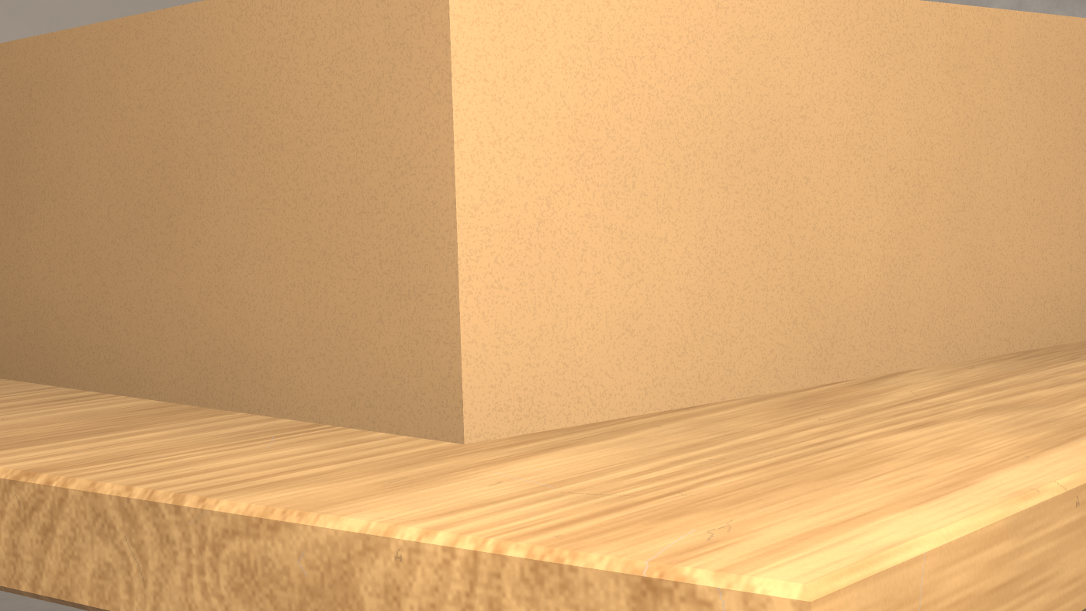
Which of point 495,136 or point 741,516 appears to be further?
point 495,136

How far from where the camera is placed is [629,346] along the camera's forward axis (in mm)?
431

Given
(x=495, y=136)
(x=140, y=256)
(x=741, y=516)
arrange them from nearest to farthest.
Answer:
(x=741, y=516) < (x=495, y=136) < (x=140, y=256)

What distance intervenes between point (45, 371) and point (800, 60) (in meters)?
0.279

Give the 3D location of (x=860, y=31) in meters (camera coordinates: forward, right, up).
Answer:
(0.498, 0.099, 0.085)

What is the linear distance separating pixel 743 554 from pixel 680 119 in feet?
0.658

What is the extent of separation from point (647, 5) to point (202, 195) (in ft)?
0.471

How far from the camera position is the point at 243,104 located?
17.85 inches

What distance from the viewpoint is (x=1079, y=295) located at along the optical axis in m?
0.595

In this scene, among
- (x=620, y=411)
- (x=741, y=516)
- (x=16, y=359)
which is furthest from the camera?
(x=16, y=359)

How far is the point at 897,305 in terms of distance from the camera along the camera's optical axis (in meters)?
0.516

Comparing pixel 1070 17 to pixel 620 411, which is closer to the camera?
pixel 620 411

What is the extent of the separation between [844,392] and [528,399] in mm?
111

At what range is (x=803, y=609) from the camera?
24.1 cm

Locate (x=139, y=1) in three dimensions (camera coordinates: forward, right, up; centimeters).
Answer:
(429.8, -108.5, 81.6)

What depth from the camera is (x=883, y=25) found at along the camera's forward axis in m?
0.506

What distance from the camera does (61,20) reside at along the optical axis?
4.147 metres

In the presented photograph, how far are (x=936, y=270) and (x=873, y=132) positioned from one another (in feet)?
0.187

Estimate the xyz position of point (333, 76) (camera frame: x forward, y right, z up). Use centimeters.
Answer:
(42.1, -5.5, 6.0)

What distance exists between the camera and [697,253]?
44.9cm

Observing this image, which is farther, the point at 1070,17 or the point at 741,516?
the point at 1070,17

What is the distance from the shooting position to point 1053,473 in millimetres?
329

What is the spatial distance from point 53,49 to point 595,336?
23.1 centimetres
